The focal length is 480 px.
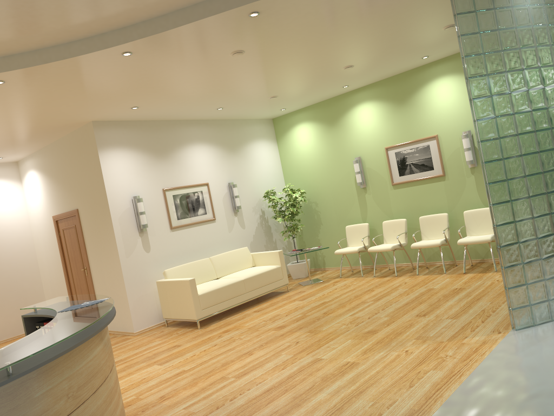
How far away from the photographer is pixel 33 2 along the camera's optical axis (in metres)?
3.73

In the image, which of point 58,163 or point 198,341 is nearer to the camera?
point 198,341

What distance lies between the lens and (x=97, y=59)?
480cm

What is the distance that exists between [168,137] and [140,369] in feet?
13.6

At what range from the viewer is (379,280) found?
26.0ft

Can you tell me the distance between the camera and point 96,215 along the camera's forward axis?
7.66m

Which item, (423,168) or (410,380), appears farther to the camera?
(423,168)

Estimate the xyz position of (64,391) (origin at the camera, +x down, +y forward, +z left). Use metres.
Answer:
(0.97, 2.55, 1.13)

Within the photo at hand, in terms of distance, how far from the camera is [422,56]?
288 inches

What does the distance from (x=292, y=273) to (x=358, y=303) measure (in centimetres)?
298

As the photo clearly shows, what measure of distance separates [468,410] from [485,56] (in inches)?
122

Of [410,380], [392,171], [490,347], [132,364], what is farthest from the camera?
[392,171]

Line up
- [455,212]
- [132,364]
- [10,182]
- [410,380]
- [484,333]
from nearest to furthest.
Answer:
[410,380] → [484,333] → [132,364] → [455,212] → [10,182]

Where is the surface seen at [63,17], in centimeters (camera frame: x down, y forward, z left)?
(-162, 406, 181)

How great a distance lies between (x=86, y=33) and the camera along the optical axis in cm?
448

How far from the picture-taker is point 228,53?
5.39 m

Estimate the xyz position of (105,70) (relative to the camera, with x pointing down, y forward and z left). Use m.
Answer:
(-1.48, 5.16, 1.85)

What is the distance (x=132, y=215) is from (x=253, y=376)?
3.91 m

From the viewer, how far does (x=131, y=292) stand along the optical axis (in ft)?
24.4

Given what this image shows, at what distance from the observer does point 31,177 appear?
9.15m

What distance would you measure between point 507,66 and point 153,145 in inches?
218

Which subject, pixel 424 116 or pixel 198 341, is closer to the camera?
pixel 198 341

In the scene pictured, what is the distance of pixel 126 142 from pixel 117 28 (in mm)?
3379
